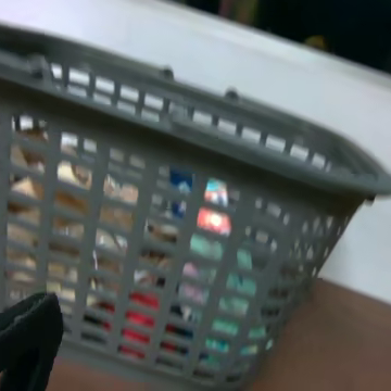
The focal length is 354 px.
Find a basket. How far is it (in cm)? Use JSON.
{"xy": [243, 347], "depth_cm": 31.8}
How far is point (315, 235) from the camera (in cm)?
25.8
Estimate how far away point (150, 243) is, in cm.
27.0
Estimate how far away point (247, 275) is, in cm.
27.4
